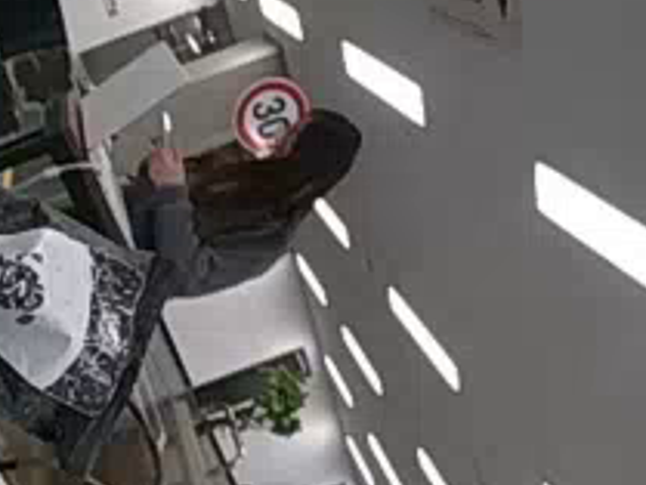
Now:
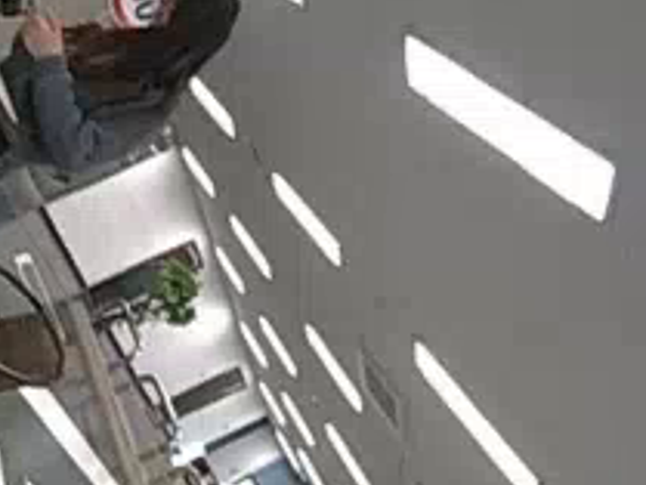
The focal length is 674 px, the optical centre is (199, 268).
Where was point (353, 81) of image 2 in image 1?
[478, 203]
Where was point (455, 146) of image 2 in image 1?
[592, 277]
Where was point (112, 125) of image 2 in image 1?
[230, 252]
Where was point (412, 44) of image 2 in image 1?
[542, 169]
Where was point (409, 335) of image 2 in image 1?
[536, 475]
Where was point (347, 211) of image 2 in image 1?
[468, 334]
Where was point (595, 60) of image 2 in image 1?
out of view
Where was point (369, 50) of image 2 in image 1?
[496, 173]
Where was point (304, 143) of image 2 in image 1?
[423, 260]
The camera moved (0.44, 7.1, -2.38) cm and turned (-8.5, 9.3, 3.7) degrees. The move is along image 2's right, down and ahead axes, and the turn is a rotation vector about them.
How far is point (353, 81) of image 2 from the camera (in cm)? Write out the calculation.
Same point in image 1: (478, 203)
Lens distortion: small
Corrected for the turn = (478, 203) rotated by (8.5, -9.3, -3.7) degrees = (355, 92)
Parallax in y = 92 − 81 = 11 px
Pixels from centre = 92 − 268 = -176 px
Depth = (focal length × move down − pixels from centre × move ahead) / parallax = (674 × 7.1 − (-176) × (-2.38)) / 11 = (4785.4 − 418.88) / 11 = 4366.52 / 11 = 397.0 cm
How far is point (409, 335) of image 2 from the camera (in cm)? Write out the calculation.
Same point in image 1: (536, 475)
Lens distortion: small
Corrected for the turn = (536, 475) rotated by (8.5, -9.3, -3.7) degrees = (409, 343)
Parallax in y = 343 − 335 = 8 px, too small to triangulate
Estimated depth ≈ 498.8 cm
